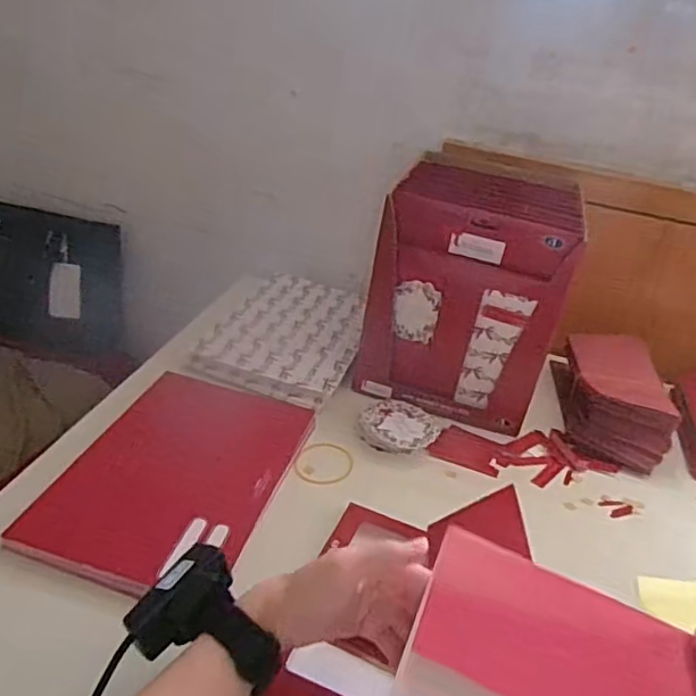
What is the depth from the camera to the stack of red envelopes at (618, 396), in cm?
78.2
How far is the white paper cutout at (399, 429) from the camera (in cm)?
70.0
